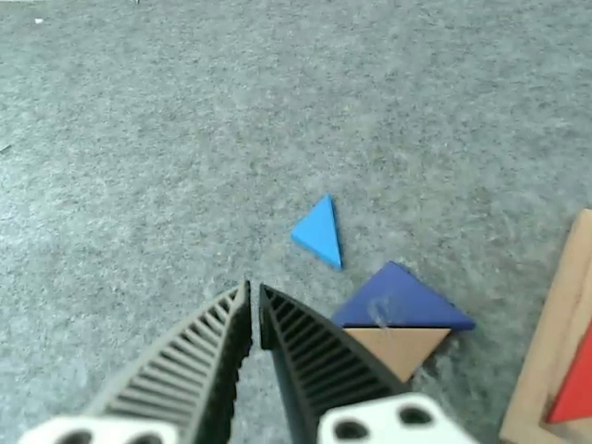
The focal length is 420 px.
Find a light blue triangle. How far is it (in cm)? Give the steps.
Position in the image: (319, 234)
Endpoints: (293, 238), (337, 231)
Apparent span = sqrt((337 - 293)^2 + (238 - 231)^2) = 45 px
Physical span: about 2.5 cm
Distance from the camera = focal length * physical span / apparent span = 420 * 2.5 / 45 = 23.3 cm
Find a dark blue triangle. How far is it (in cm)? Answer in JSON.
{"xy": [400, 300], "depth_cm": 19.1}
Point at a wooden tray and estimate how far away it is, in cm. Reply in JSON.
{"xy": [546, 371], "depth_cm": 16.6}
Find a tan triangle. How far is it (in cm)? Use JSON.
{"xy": [400, 347], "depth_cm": 17.8}
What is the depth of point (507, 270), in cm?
20.0
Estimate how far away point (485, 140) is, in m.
0.250
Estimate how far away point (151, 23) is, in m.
0.390
